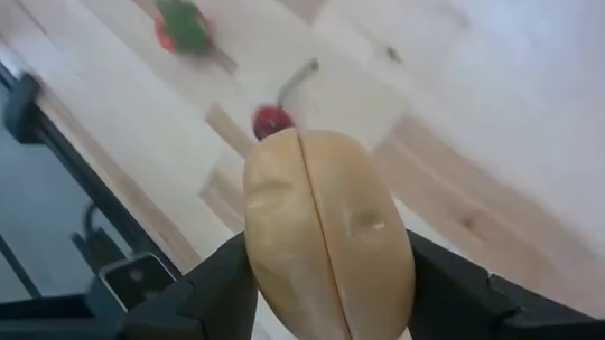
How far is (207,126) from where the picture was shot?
0.241 meters

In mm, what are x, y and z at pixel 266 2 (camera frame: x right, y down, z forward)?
(-22, -101, 221)

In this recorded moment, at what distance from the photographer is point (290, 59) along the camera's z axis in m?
0.216

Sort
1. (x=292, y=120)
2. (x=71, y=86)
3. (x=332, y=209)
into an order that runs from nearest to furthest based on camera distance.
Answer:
(x=332, y=209)
(x=292, y=120)
(x=71, y=86)

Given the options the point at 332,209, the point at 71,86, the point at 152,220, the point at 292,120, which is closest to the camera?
the point at 332,209

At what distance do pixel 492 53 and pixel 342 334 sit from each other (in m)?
0.156

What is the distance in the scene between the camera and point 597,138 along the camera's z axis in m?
0.161

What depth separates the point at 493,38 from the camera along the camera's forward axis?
175 mm

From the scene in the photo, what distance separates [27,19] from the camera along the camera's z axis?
312mm

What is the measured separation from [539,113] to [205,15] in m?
0.200

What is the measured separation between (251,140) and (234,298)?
0.162 metres

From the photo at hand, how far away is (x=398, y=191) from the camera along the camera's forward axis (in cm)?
19.5

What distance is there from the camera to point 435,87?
0.611ft

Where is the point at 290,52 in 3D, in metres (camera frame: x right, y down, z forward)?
(-0.007, -0.069, 0.216)

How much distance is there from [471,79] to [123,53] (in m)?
0.237

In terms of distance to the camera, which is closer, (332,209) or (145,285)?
(332,209)

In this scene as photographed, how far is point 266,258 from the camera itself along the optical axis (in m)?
0.078

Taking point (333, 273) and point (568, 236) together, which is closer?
point (333, 273)

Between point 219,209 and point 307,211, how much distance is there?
176mm

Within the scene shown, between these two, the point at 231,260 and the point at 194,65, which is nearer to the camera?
the point at 231,260

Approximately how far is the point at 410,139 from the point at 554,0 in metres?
0.085

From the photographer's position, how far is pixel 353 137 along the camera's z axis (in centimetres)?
20.3

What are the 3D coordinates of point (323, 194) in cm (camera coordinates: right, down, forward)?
(0.4, 0.5, 7.5)
